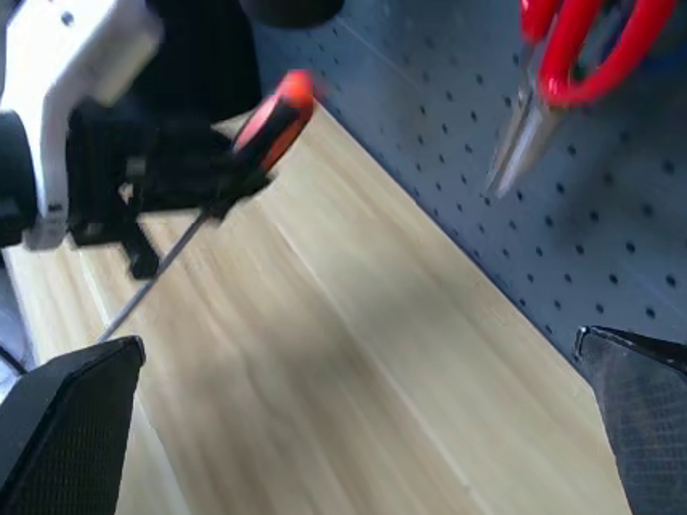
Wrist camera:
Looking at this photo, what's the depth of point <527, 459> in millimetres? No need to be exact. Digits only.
340
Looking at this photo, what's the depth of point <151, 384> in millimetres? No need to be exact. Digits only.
377
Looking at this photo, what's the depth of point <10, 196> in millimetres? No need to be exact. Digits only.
233
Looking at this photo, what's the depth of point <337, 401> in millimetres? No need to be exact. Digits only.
367
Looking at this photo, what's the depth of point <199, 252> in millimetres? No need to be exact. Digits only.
451
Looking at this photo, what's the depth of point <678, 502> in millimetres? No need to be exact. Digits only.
79
